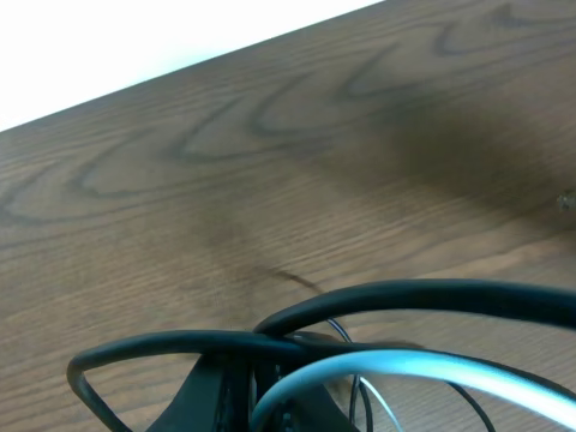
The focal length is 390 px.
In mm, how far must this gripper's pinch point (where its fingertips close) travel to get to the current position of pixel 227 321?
281

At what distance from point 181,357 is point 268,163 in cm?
21.1

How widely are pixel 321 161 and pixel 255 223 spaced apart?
9.9 centimetres

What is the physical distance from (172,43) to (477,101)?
34.5cm

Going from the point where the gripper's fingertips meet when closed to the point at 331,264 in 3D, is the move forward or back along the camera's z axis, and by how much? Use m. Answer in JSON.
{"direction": "forward", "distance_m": 0.291}

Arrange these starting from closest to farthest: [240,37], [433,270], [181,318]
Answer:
[181,318] → [433,270] → [240,37]

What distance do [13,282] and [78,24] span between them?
0.849 feet

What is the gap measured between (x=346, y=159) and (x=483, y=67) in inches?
7.99

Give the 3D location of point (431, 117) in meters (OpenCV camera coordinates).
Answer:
(0.157, -0.110, 0.445)

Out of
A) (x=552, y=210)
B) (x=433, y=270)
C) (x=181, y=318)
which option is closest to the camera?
(x=181, y=318)

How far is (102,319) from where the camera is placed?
0.36 metres

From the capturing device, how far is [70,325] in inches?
13.92

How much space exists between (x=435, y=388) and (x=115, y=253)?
0.32 metres

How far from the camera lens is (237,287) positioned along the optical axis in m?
0.37

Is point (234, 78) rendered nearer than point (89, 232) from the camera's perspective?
No

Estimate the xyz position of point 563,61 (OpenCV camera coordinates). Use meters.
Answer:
(0.317, -0.179, 0.476)

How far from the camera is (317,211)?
1.322 ft

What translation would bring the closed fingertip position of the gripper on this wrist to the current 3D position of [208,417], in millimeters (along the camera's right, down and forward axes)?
(-3, -3, -37)

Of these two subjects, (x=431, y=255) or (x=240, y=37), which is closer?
(x=431, y=255)

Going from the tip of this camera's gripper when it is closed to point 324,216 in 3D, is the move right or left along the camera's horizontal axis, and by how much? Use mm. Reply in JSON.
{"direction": "right", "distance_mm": 45}

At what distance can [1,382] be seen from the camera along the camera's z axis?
334mm

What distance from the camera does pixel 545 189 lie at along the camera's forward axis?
422mm

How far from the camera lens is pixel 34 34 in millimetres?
338

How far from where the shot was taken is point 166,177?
1.337 ft

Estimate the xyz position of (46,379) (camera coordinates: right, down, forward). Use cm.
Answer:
(-22.2, 15.1, 33.7)

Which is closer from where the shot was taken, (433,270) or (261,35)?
(433,270)

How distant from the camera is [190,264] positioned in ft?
1.24
